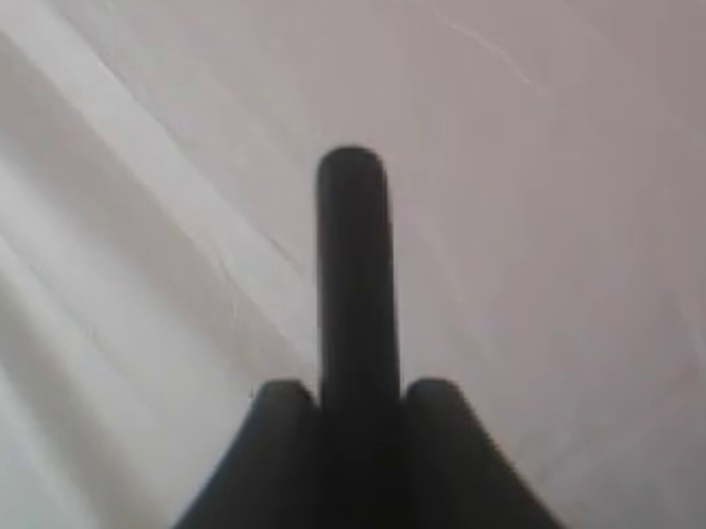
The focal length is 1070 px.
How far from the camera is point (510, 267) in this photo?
589mm

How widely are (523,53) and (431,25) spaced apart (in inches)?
2.06

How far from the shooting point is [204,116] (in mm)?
681

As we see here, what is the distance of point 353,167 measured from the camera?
0.13 meters

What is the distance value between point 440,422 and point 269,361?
672 millimetres

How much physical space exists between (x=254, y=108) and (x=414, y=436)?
55.9 centimetres

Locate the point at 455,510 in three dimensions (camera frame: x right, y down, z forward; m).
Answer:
(0.008, 0.020, 0.090)

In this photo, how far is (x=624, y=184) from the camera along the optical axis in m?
0.52

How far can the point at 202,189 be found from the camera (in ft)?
2.36

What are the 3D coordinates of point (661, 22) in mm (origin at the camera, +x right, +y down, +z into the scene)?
(134, -105, 465)

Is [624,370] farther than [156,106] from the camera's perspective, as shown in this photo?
No

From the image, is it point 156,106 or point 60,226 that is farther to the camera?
point 60,226

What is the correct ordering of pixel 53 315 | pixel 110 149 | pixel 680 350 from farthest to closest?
pixel 53 315, pixel 110 149, pixel 680 350

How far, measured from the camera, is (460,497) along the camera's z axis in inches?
3.62

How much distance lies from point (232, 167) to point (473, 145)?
189 millimetres

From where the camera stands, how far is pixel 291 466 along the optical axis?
98 millimetres

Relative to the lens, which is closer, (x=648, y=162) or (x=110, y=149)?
(x=648, y=162)

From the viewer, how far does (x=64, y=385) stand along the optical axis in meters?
0.99

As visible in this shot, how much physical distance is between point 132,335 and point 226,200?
21.0cm

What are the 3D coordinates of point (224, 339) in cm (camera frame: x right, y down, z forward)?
(-9.5, 5.5, 79.4)

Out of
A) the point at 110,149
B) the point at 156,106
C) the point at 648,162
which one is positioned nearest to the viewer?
the point at 648,162

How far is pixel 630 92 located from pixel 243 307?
0.35 meters

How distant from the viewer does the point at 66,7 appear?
709 millimetres
